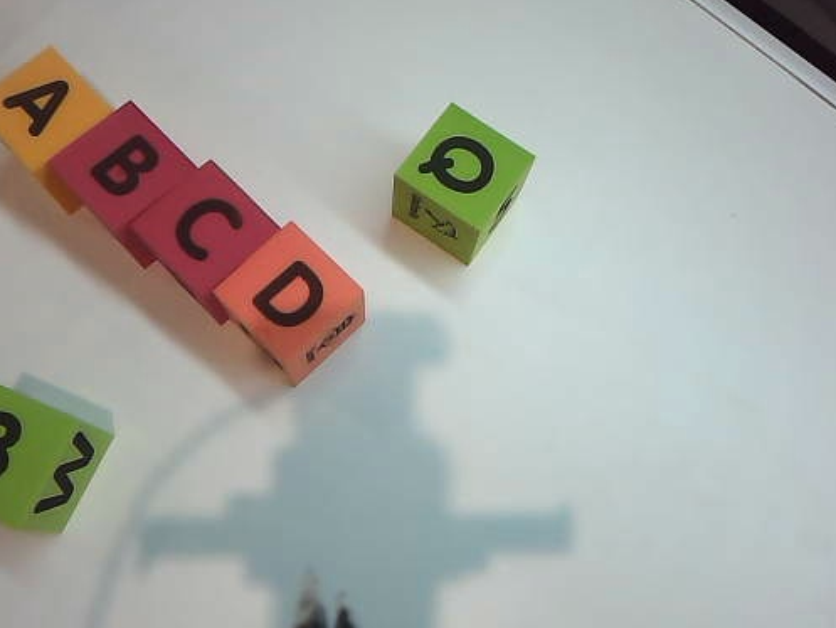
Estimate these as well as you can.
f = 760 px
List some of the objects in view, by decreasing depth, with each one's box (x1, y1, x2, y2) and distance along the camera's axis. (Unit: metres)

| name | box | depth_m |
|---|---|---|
| green letter block | [392, 104, 535, 264] | 0.374 |
| red letter block | [49, 101, 195, 266] | 0.370 |
| red letter block | [131, 162, 279, 323] | 0.363 |
| red letter block | [214, 222, 365, 386] | 0.356 |

